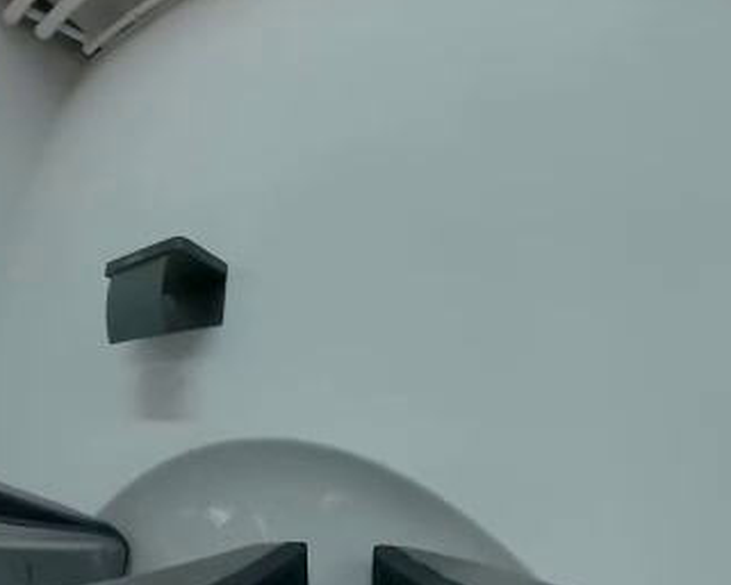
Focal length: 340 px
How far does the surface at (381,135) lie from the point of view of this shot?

Approx. 54.9 cm

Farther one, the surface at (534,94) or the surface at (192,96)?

The surface at (192,96)

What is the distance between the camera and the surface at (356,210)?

Approx. 50.6 cm

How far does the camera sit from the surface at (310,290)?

Approx. 47.7 cm

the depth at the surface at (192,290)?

Approx. 51.5 cm

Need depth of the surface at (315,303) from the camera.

Approx. 46.7 cm

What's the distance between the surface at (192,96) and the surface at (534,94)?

Approx. 76.7 cm

